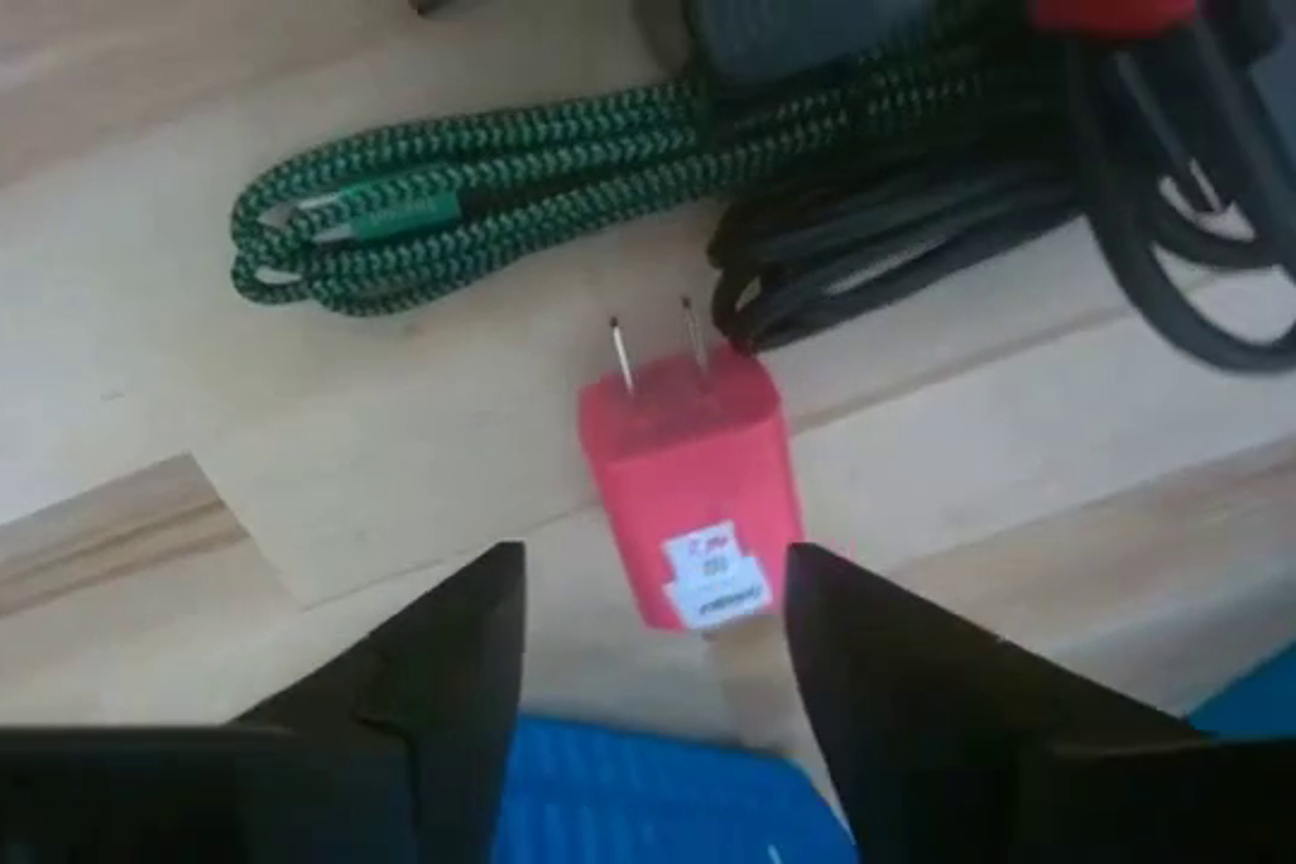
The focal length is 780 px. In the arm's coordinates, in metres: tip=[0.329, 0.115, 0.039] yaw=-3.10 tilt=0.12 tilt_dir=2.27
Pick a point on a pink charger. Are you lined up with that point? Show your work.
Pink charger: pixel (685, 430)
Spot straight below the gripper: (639, 499)
Gap right in the image ≈ 0.007 m
Gap up in the image ≈ 0.011 m
Image right, in the arm's axes = (cos(yaw), sin(yaw)) = (cos(-3.10), sin(-3.10)) = (-0.999, -0.042)
Image up, in the arm's axes = (-sin(yaw), cos(yaw)) = (0.042, -0.999)
Move = gap right × image right + gap up × image up = 0.007 × (-0.999, -0.042) + 0.011 × (0.042, -0.999) = (-0.007, -0.011) m
New position = tip + move = (0.329, 0.115) + (-0.007, -0.011) = (0.322, 0.104) m
Length of the move = √((-0.007)² + (-0.011)²) = 0.013 m
Lined up (within 0.02 m)? 0.013 < 0.02, so yes
